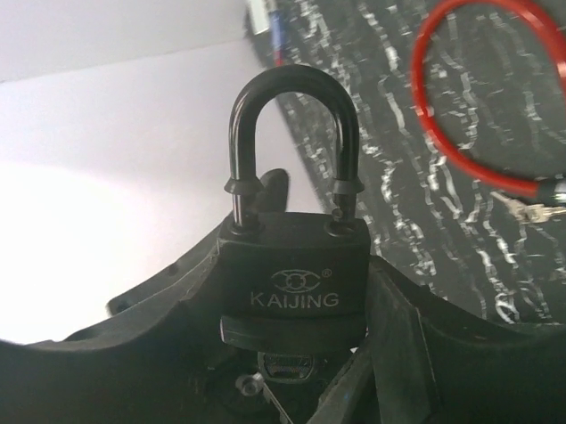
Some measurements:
<question>How wide does the black KAIJING padlock measure? Tell me briefly.</question>
<answer>Looks like 0.041 metres.</answer>
<question>how far is the shackle @ x=299, y=78 from the black KAIJING padlock @ x=294, y=255 in real life
Tell me briefly.</question>
<answer>Looks like 0.056 metres.</answer>
<question>I need the length of the black KAIJING padlock. Tell me briefly.</question>
<answer>close to 0.098 metres</answer>
